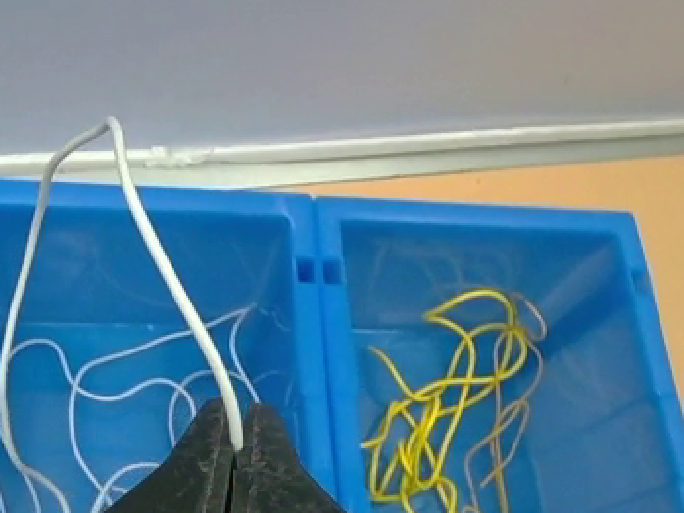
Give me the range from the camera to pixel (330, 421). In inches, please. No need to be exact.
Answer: Approx. 11 inches
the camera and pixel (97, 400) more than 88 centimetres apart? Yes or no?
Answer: No
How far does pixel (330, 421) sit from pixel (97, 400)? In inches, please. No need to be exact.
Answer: Approx. 6 inches
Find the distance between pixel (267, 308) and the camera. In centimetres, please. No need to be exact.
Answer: Approx. 35 centimetres
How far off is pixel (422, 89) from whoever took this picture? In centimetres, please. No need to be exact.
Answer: Approx. 48 centimetres
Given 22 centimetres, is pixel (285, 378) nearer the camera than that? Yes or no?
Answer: No
